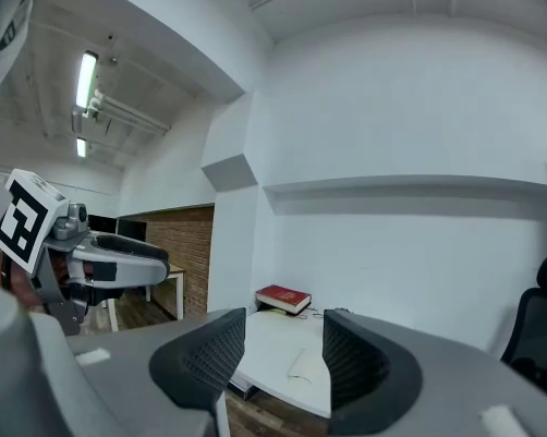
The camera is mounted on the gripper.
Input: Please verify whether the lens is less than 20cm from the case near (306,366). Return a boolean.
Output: false
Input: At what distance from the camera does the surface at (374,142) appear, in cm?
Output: about 64.0cm
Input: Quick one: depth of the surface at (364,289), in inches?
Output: about 27.6in
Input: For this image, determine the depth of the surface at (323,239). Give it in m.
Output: about 0.860m
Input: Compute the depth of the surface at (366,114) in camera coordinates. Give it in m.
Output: about 0.672m
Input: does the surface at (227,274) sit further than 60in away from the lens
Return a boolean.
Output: false
